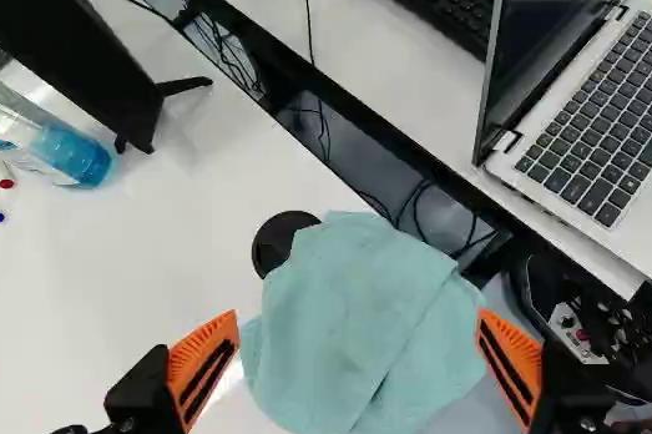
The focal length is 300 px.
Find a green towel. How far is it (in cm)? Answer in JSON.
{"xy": [359, 344], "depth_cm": 24.8}
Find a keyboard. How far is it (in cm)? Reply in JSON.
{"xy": [595, 155], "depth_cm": 29.4}
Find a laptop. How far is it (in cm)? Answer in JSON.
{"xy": [608, 124], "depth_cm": 30.1}
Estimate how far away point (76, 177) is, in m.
0.352
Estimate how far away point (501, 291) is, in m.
1.037
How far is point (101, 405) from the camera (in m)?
0.309
